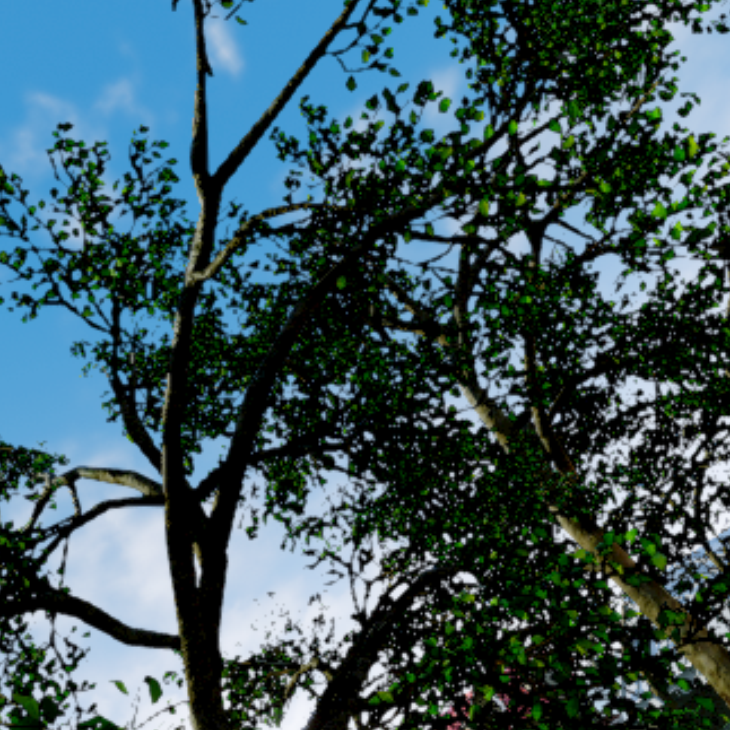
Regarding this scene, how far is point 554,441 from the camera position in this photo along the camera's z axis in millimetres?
23600

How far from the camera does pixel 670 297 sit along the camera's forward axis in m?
24.2

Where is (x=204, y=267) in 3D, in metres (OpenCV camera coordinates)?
(-1.41, -0.86, 6.45)

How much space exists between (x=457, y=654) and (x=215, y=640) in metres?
2.83

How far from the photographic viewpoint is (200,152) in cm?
611

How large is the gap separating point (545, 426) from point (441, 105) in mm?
19347

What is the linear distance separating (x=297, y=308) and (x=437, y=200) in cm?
222

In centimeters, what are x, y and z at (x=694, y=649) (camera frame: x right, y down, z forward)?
(956, 823, 2051)

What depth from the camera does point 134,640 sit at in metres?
7.05

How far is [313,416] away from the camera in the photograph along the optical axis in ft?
36.6

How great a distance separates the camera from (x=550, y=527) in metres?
35.9

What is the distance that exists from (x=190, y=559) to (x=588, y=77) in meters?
7.62

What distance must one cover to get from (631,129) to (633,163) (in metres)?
5.40

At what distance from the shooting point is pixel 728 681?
19.9m

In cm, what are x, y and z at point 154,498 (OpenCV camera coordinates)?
(-237, 151, 825)

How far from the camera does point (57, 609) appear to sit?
7102 millimetres

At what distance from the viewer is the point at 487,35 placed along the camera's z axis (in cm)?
1658
